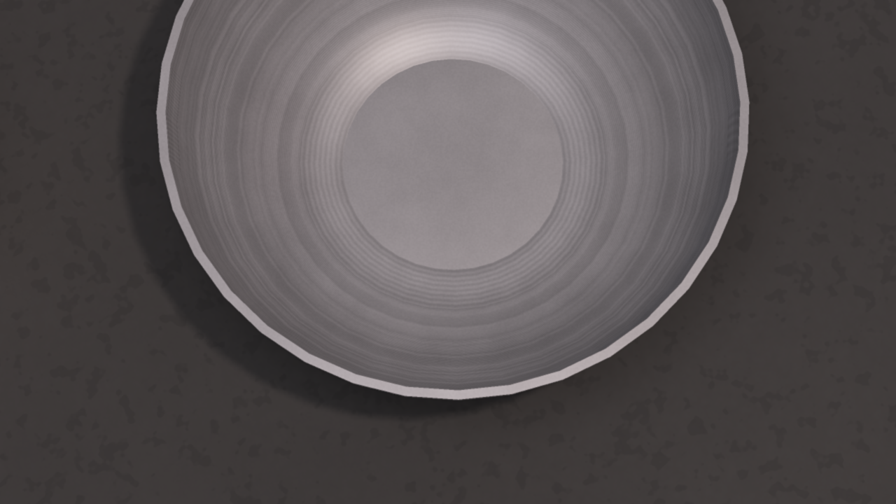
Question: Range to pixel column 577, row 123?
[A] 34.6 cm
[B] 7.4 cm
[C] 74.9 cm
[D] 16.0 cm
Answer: [C] 74.9 cm

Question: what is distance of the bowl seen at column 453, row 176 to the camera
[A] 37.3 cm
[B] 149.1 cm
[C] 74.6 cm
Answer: [C] 74.6 cm

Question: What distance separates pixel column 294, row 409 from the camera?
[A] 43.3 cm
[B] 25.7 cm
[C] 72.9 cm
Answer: [C] 72.9 cm

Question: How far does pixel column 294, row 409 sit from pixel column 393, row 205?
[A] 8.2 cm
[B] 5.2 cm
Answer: [A] 8.2 cm

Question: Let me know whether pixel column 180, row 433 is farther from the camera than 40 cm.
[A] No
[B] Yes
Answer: [B] Yes

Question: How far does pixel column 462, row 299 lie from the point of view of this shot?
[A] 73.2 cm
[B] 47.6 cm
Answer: [A] 73.2 cm

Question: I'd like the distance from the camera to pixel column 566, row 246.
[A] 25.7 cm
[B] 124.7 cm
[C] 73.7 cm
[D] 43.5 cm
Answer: [C] 73.7 cm

